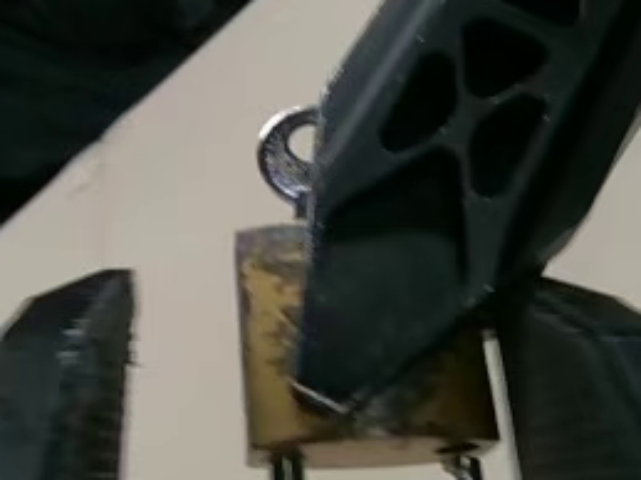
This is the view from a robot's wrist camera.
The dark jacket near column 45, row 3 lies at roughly 85.4 cm from the camera.
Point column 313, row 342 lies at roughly 8.9 cm from the camera.
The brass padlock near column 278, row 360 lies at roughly 9.4 cm from the camera.
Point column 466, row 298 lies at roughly 9.0 cm from the camera.
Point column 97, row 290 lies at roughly 10.5 cm from the camera.
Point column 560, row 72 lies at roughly 9.7 cm from the camera.
